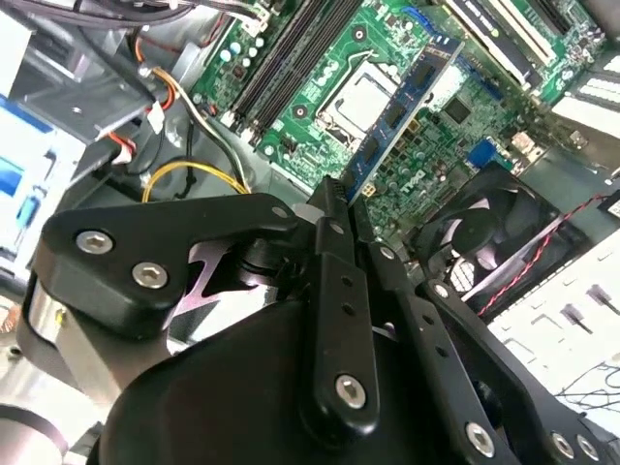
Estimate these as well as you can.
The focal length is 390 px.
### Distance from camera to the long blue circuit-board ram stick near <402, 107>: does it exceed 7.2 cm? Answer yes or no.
yes

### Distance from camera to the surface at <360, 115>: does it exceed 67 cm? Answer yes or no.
no

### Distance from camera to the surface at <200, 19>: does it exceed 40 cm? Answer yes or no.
no

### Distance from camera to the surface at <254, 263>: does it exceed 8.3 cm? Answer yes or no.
yes

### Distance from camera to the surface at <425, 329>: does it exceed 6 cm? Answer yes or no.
yes

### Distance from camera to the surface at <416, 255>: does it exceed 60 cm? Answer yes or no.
no

